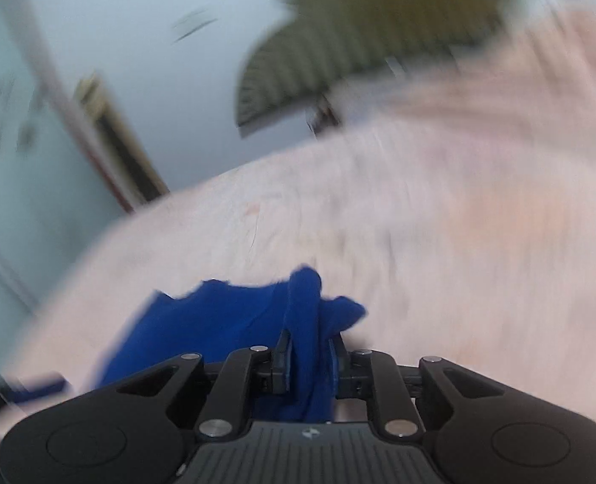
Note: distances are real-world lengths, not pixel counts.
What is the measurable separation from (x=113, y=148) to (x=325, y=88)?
0.895 meters

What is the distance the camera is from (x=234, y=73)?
3.885 feet

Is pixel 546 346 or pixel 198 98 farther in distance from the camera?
pixel 198 98

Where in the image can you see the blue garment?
(305, 309)

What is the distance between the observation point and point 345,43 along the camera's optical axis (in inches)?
42.72

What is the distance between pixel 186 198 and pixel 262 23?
0.935 meters

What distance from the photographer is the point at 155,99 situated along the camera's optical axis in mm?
1225

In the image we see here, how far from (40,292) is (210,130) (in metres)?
0.973

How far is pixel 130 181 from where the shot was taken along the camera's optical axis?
116.6 centimetres

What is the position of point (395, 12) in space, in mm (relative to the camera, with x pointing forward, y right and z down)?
(997, 382, -945)

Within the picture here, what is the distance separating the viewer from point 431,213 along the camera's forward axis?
0.239 m

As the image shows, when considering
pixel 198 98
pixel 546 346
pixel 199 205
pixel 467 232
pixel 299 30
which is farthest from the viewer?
pixel 198 98

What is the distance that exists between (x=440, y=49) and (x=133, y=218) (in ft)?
4.320

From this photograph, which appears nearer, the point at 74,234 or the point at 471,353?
the point at 471,353

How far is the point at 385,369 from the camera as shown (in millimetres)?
83

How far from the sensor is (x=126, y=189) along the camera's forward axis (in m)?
1.456

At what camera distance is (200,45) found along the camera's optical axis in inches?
43.72

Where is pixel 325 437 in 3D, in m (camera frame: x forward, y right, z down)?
(0.053, 0.005, 0.038)
